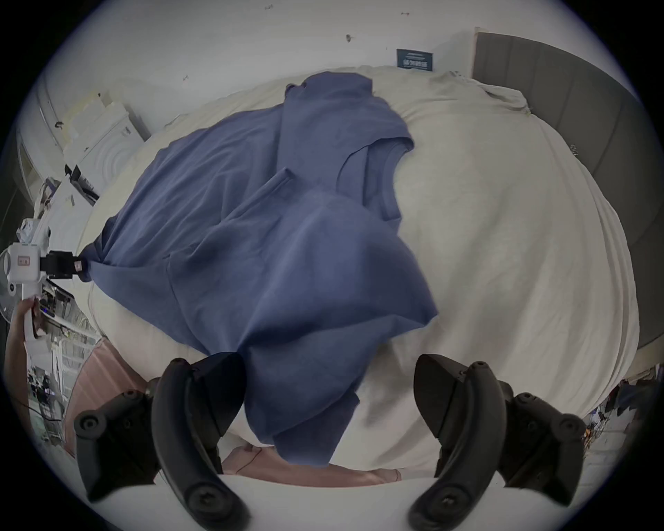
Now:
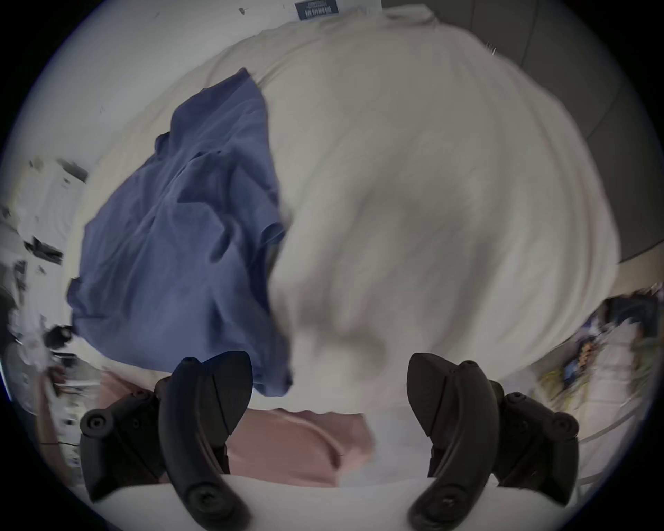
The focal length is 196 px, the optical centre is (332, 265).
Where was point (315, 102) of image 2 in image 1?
[475, 171]
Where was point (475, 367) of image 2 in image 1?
on the gripper
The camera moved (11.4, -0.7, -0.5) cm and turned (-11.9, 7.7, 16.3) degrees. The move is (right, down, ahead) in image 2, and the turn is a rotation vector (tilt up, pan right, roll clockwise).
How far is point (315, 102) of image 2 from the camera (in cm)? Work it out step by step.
In image 1: (475, 171)
Lens distortion: too large to triangulate
Depth: about 15.6 cm
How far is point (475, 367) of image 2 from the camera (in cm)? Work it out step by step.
In image 1: it moves with the camera, so can't triangulate
Depth: about 5.9 cm
